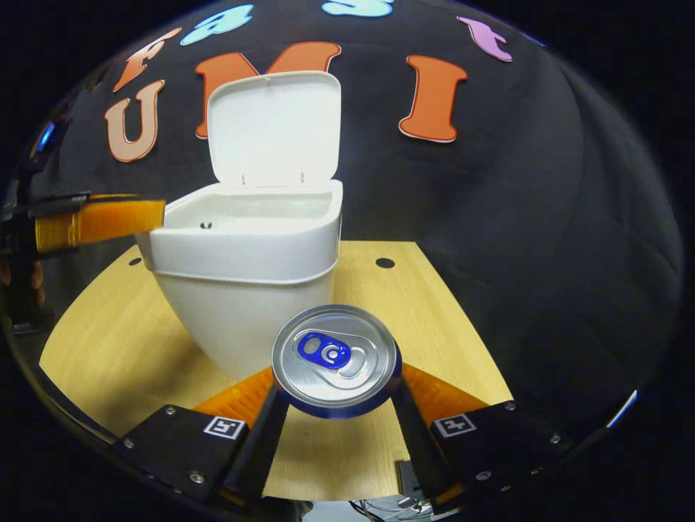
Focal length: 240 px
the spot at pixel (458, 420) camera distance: 62 millimeters
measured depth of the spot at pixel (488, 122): 413 millimeters
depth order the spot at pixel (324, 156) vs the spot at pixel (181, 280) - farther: the spot at pixel (324, 156)
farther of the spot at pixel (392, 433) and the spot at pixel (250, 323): the spot at pixel (392, 433)
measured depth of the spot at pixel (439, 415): 73 millimeters
